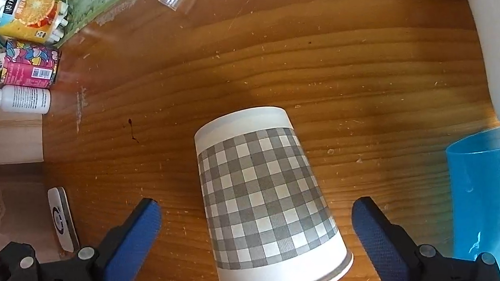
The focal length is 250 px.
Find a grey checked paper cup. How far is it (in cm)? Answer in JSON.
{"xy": [267, 204], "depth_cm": 9.5}
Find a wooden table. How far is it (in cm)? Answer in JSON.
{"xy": [293, 49], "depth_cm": 15.1}
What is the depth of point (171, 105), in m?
0.19
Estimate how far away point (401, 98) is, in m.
0.13
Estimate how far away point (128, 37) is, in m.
0.21
